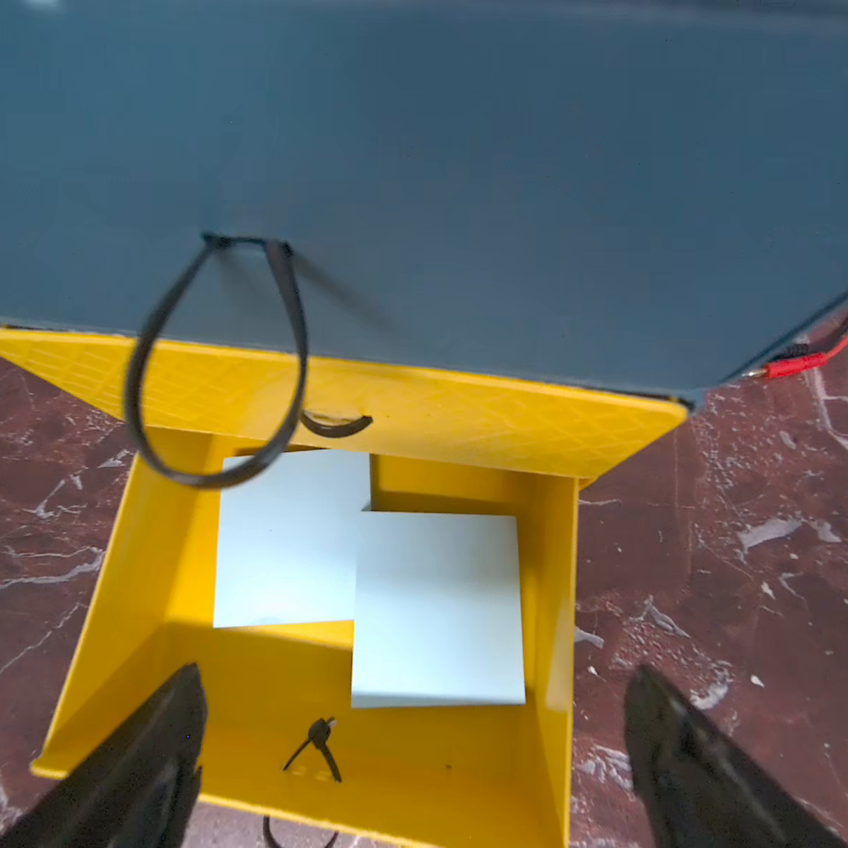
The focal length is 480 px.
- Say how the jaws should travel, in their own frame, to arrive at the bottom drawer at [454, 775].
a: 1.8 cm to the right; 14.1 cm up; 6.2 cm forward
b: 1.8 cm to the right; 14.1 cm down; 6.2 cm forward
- b
